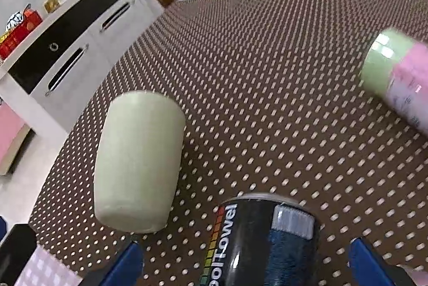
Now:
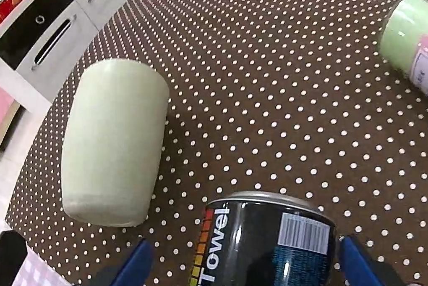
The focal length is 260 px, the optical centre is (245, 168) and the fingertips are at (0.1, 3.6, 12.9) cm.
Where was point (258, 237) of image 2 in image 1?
[257, 225]
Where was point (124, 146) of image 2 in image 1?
[150, 164]
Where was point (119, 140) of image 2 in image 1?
[146, 158]
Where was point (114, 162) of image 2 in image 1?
[142, 175]
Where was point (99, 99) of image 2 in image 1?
[128, 124]
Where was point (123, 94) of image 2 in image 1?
[148, 121]
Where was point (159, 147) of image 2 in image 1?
[177, 167]
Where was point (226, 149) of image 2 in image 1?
[234, 168]
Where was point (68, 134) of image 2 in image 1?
[101, 151]
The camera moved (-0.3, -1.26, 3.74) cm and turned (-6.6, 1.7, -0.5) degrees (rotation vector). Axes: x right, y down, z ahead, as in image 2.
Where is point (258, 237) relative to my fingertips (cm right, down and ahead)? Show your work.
Match in image 1: (257, 225)
Lens distortion: small
Corrected for the turn = (257, 225) rotated by (6.6, -1.7, 0.5) degrees = (249, 194)
Disparity in y = 194 - 237 = -43 px
Pixels from centre = 194 - 168 = 26 px
Depth = (focal length × move down - pixels from centre × move ahead) / disparity = (260 × (-1.26) - 26 × 3.74) / (-43) = (-327.6 - 97.24) / (-43) = -424.84 / (-43) = 9.9 cm
Right of the camera = (x - centre x) × depth / focal length = (258 - 245) × 9.9 / 260 = 0.5 cm
Down from the camera = (y - centre y) × depth / focal length = (237 - 168) × 9.9 / 260 = 2.6 cm
Offset = (right, down, depth) - fingertips = (0.5, 2.6, 9.9) - (0.1, 3.6, 12.9) = (0.4, -1.0, -3.0) cm
Between the fingers? maybe
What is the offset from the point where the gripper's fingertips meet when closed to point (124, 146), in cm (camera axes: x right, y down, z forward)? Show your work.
Match in image 1: (150, 164)
Lens distortion: too large to triangulate
Estimated depth ≈ 14.7 cm
Right of the camera ≈ -7.4 cm
Down from the camera ≈ -1.3 cm
Offset = (right, down, depth) - fingertips = (-7.4, -1.3, 14.7) - (0.1, 3.6, 12.9) = (-7.5, -4.9, 1.8) cm
Between the fingers? no
